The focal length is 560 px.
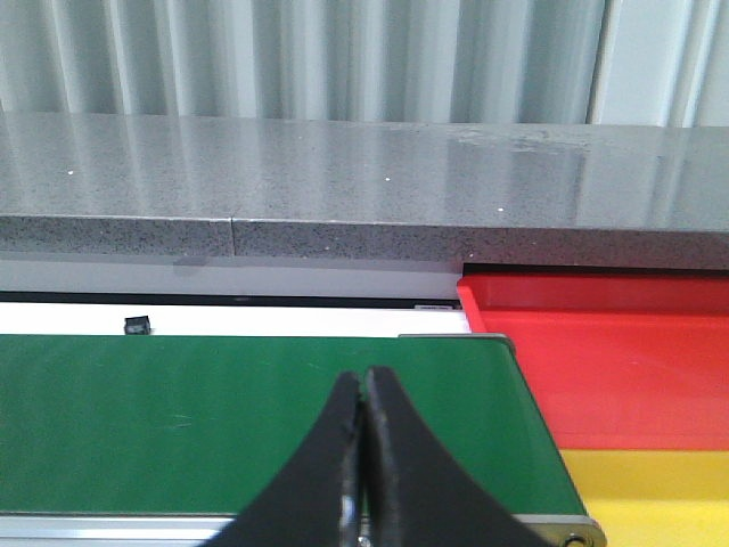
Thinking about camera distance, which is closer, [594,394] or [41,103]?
[594,394]

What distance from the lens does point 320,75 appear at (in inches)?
37.46

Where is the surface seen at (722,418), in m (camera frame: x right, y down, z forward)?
(0.260, 0.114, 0.407)

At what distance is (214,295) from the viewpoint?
577 mm

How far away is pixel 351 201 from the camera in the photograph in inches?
22.78

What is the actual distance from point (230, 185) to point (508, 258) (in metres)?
0.309

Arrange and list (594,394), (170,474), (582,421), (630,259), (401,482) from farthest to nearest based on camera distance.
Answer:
1. (630,259)
2. (594,394)
3. (582,421)
4. (170,474)
5. (401,482)

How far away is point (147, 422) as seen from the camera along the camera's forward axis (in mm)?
300

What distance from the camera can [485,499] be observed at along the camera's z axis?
7.1 centimetres

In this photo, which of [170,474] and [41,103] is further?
[41,103]

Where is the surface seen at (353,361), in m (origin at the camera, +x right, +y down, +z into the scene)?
(-0.005, 0.064, 0.354)

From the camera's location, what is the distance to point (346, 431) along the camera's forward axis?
8.8 cm

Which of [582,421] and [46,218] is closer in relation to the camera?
[582,421]

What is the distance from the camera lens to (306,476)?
0.250 ft

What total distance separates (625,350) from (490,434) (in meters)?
0.259

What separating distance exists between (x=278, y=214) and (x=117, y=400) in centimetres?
25.8

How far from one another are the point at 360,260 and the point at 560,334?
0.199 m

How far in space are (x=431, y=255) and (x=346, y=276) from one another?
8.9 cm

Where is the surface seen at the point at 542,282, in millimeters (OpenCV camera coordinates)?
(176, 21, 546)

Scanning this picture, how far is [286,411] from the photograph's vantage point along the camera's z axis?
0.309 metres

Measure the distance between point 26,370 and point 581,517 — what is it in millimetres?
315

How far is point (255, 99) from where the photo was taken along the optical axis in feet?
3.138

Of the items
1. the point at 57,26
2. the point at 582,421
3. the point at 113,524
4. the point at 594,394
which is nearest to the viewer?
the point at 113,524
